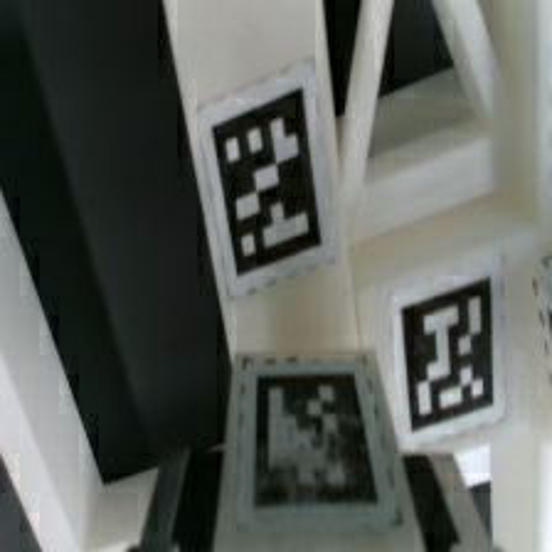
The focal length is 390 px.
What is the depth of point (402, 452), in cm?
10.1
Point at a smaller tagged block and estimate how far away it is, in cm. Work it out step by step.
Location: (262, 144)
Endpoints: (210, 188), (325, 174)
Size in the image = √((325 − 210)² + (188 − 174)²) = 116 px
Actual size ≈ 2.5 cm
Depth = focal length × actual size ÷ size in the image = 390 × 2.5 ÷ 116 = 8.4 cm
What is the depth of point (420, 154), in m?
0.09
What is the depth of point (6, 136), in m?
0.17
